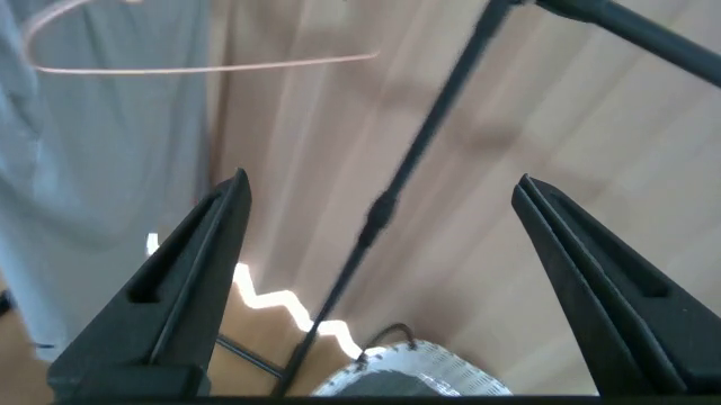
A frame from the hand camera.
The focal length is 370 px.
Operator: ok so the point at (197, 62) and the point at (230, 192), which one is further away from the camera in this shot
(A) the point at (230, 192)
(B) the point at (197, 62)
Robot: B
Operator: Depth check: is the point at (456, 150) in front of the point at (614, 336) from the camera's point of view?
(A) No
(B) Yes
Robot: A
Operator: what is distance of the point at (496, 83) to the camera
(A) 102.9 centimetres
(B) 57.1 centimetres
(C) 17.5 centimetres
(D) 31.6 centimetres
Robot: B
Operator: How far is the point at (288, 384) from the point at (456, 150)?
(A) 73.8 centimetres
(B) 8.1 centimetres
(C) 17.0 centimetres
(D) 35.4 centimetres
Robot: A
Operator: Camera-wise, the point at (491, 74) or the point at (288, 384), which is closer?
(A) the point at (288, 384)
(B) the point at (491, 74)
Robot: B
